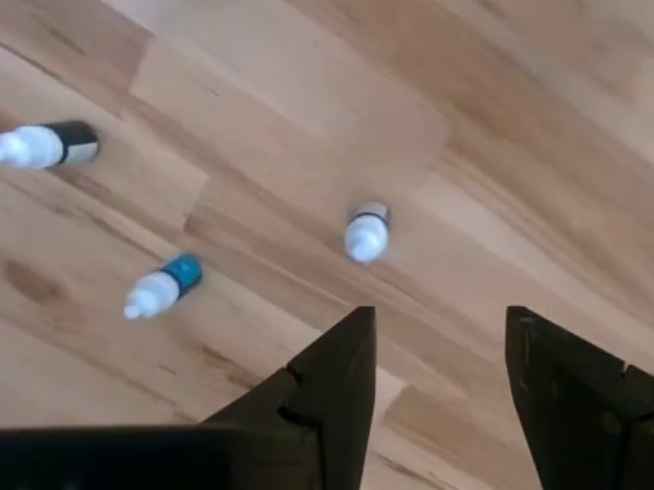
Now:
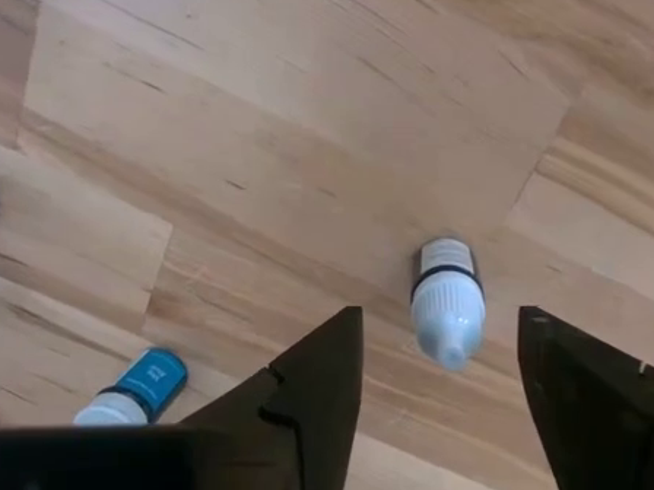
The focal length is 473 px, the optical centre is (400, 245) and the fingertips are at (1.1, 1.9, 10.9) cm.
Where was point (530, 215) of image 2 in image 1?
[424, 193]
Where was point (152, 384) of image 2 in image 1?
[182, 272]
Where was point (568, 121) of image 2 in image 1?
[452, 143]
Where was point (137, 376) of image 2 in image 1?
[174, 266]
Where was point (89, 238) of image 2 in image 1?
[155, 178]
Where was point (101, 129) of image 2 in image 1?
[176, 112]
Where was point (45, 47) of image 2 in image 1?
[151, 60]
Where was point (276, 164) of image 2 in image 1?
[281, 147]
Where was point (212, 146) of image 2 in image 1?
[243, 131]
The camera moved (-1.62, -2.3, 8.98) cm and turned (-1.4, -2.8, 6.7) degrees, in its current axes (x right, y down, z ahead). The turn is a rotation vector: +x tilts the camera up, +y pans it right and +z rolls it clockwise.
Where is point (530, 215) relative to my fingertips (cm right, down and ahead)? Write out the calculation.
Match in image 1: (424, 193)
Lens distortion: small
Corrected for the turn = (424, 193) rotated by (1.4, 2.8, -6.7) degrees = (440, 177)
Shift in x = 440 − 530 = -90 px
Pixels from centre = 440 − 400 = 40 px
Depth = (focal length × move right − pixels from centre × move ahead) / shift = (473 × (-1.62) − 40 × 8.98) / (-90) = (-766.26 − 359.2) / (-90) = -1125.46 / (-90) = 12.5 cm
Right of the camera = (x − centre x) × depth / focal length = (530 − 400) × 12.5 / 473 = 3.4 cm
Down from the camera = (y − centre y) × depth / focal length = (215 − 245) × 12.5 / 473 = -0.8 cm
Offset = (right, down, depth) − fingertips = (3.4, -0.8, 12.5) − (1.1, 1.9, 10.9) = (2.3, -2.7, 1.6) cm
Between the fingers? no
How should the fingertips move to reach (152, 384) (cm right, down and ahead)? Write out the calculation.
Match in image 1: (182, 272)
Lens distortion: small
Corrected for the turn = (182, 272) rotated by (1.4, 2.8, -6.7) degrees = (214, 283)
Shift in y = 283 − 384 = -101 px
Pixels from centre = 283 − 245 = 38 px
Depth = (focal length × move down − pixels from centre × move ahead) / shift = (473 × (-2.3) − 38 × 8.98) / (-101) = (-1087.9 − 341.24) / (-101) = -1429.14 / (-101) = 14.1 cm
Right of the camera = (x − centre x) × depth / focal length = (152 − 400) × 14.1 / 473 = -7.4 cm
Down from the camera = (y − centre y) × depth / focal length = (384 − 245) × 14.1 / 473 = 4.1 cm
Offset = (right, down, depth) − fingertips = (-7.4, 4.1, 14.1) − (1.1, 1.9, 10.9) = (-8.5, 2.2, 3.2) cm
Between the fingers? no
